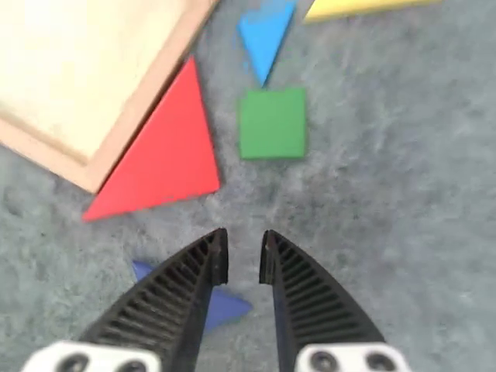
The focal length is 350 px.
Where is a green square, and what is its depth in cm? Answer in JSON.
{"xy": [271, 115], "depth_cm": 18.9}
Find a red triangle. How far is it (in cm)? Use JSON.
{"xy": [167, 166], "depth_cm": 17.6}
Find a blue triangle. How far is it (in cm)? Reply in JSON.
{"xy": [262, 27], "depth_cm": 18.7}
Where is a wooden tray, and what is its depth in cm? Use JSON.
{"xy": [87, 65], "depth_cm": 17.4}
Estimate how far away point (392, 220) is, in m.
0.216
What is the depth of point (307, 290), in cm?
10.1
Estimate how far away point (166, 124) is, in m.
0.176
